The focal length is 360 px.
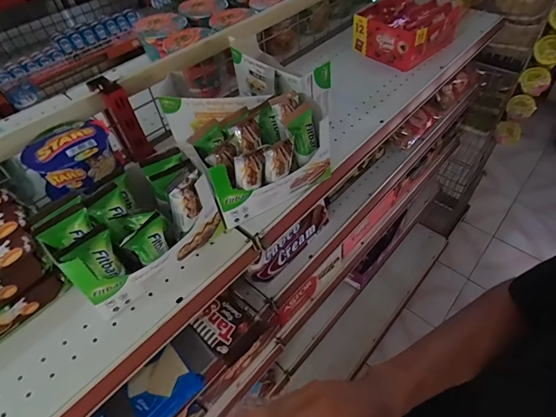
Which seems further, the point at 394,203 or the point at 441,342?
the point at 394,203

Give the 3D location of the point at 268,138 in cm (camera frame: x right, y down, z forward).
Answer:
(-1.4, -10.2, 51.4)

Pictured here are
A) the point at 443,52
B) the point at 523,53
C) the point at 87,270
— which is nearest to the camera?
the point at 87,270

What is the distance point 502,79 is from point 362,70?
24.81 inches

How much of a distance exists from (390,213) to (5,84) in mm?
1518

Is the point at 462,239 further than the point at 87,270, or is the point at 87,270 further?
the point at 462,239

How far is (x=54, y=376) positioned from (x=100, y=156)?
269mm

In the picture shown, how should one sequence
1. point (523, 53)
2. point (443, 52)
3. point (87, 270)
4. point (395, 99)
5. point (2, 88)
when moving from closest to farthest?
point (87, 270) < point (395, 99) < point (443, 52) < point (523, 53) < point (2, 88)

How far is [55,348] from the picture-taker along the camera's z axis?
1.439 ft

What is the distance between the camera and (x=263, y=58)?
67.9cm

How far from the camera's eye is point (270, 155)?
44.4cm

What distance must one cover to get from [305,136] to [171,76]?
0.887 feet

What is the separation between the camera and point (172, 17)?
2.467 ft

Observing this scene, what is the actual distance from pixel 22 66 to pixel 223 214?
145.4 centimetres

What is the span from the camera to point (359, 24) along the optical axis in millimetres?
753

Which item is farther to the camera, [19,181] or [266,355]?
[266,355]

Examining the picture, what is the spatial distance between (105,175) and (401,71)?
61.7cm

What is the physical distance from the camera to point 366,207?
2.630 ft

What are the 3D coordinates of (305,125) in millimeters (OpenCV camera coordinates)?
(37, -112, 471)

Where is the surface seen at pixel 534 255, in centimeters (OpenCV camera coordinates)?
(121.5, 22.1, 162.9)

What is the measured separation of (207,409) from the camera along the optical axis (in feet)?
2.400

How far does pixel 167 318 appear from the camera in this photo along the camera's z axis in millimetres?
456

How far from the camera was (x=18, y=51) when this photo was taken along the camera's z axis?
165.3cm
